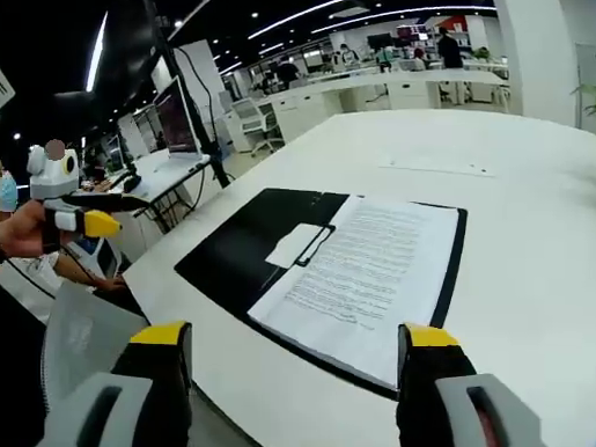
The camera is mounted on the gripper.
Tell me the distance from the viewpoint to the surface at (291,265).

The camera is 0.375 metres from the surface at (291,265).

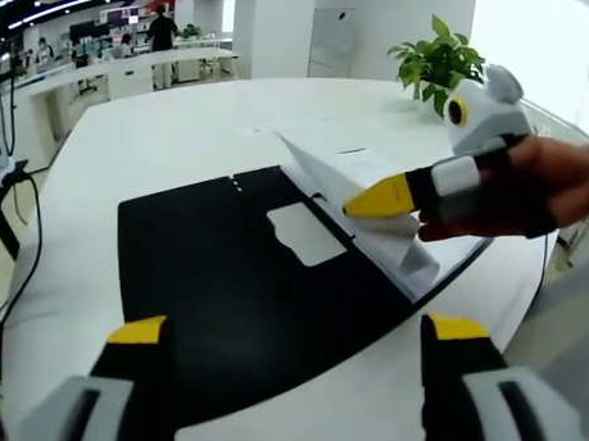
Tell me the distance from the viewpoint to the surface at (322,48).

The camera is 3.087 metres from the surface at (322,48).

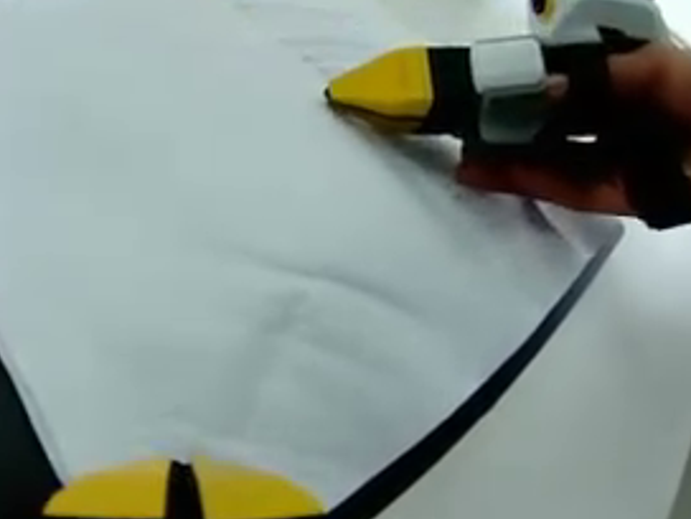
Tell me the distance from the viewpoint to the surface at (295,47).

The camera is 0.299 metres from the surface at (295,47).

